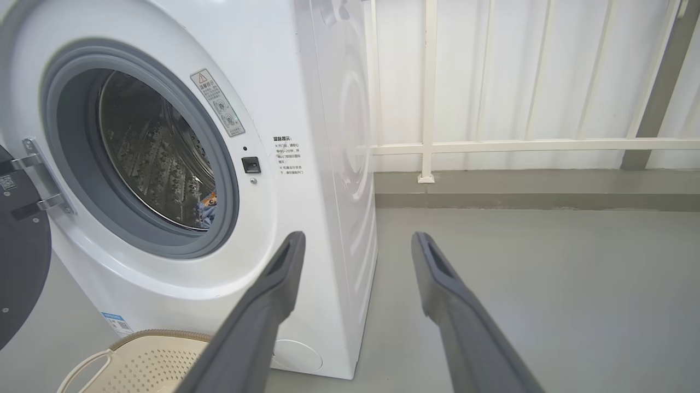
<question>Answer this for the image: pixel 210,58 closer to the camera than the white railing near 431,148? Write 1 for yes and 0 for no.</question>
<answer>1</answer>
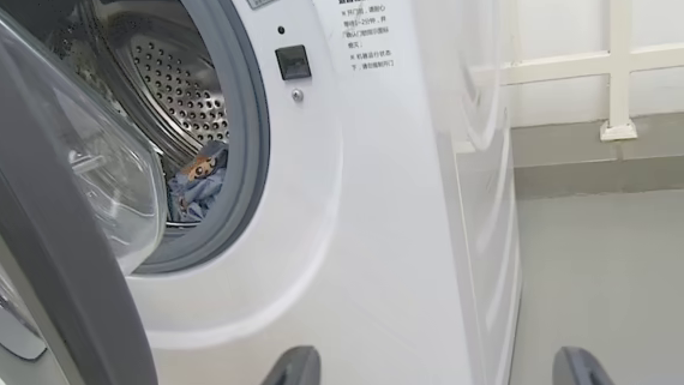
<question>Answer this for the image: pixel 34,13 closer to the camera than pixel 593,50? Write 1 for yes and 0 for no.</question>
<answer>1</answer>
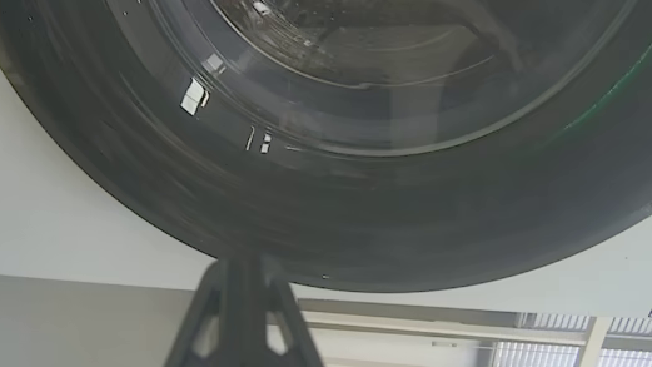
<question>Answer this for the image: pixel 19,216 closer to the camera than pixel 468,177? Write 1 for yes and 0 for no.</question>
<answer>0</answer>
